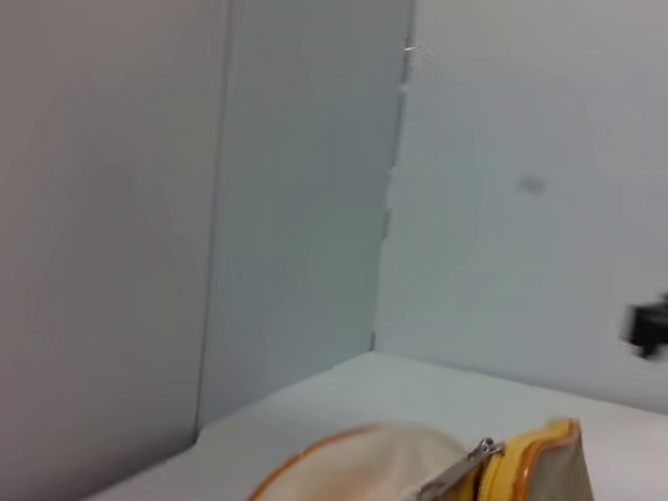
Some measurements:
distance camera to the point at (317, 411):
66 cm.
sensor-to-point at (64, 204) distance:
46 cm.
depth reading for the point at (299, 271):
73 cm.
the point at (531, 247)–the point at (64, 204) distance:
61 cm.
